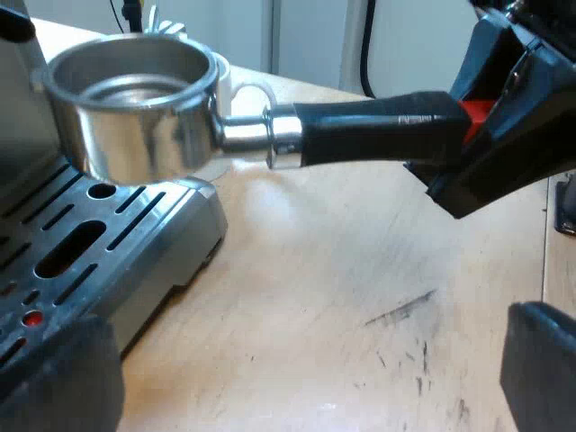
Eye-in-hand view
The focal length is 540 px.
<question>Which is nearer in depth, the dark handle seen at (377, 130) or the white mug seen at (232, 92)? Use a full sentence.</question>
<answer>Out of the dark handle seen at (377, 130) and the white mug seen at (232, 92), closest to the camera is the dark handle.</answer>
<question>What's the depth to the point at (298, 357)? Answer in millimeters. Use a full sentence.</question>
<answer>The picture puts the point at (298, 357) at a depth of 356 mm.</answer>
<question>What's the range from the camera to the table seen at (360, 296)? Answer in millimeters. Use a full sentence.</question>
<answer>The range from the camera to the table seen at (360, 296) is 401 mm.</answer>
<question>From the camera, how far is the slotted drip tray seen at (81, 243)? Answer in millimeters. Use a full sentence.</question>
<answer>In camera coordinates, the slotted drip tray seen at (81, 243) has a depth of 354 mm.</answer>
<question>Give the depth of the holder seen at (135, 109) relative to the camera. Answer in millimeters. Use a full sentence.</question>
<answer>The holder seen at (135, 109) is at a depth of 192 mm.</answer>
